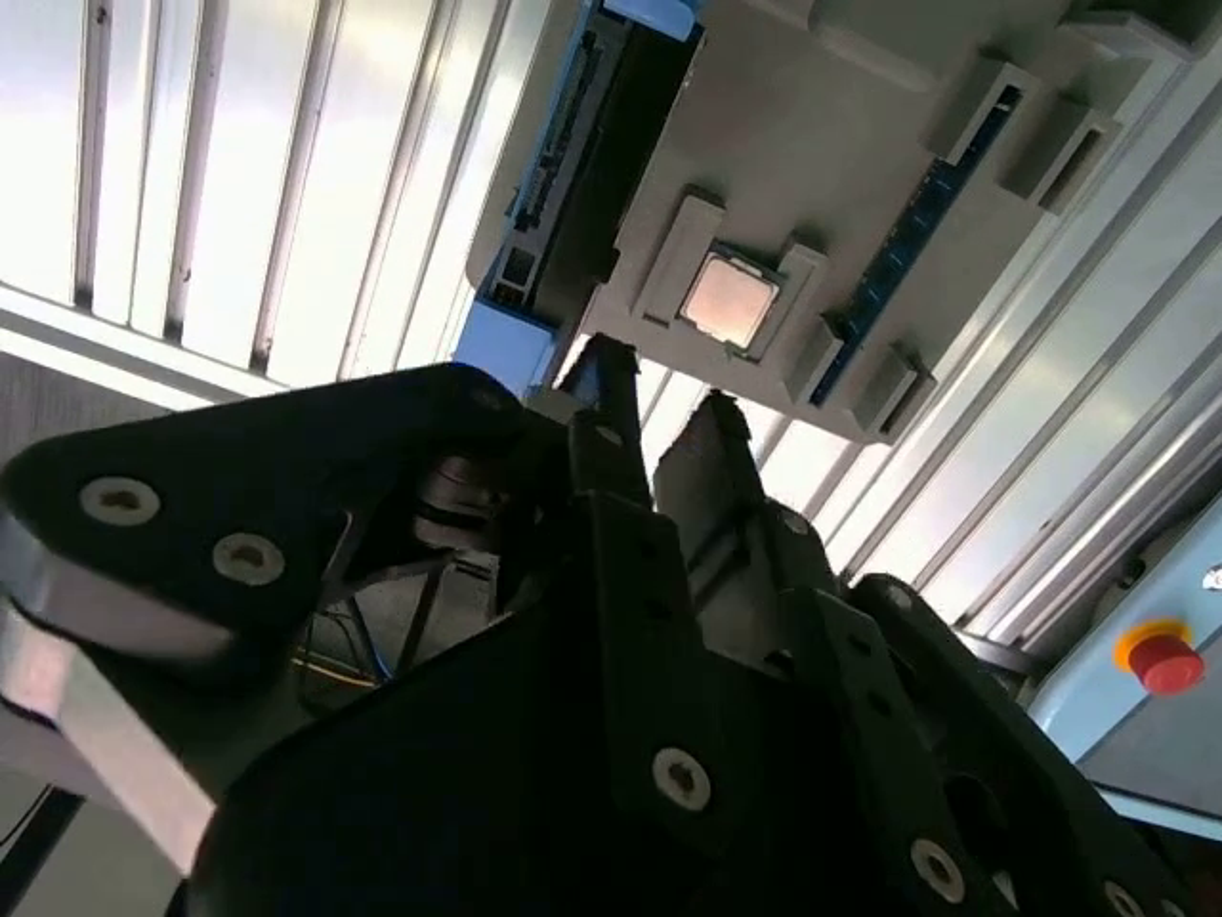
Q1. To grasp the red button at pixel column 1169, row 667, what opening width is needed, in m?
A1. 0.031 metres

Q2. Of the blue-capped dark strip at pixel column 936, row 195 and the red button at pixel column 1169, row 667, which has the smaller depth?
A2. the blue-capped dark strip

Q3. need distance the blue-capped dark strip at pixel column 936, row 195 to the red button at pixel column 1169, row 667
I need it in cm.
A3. 26.5 centimetres

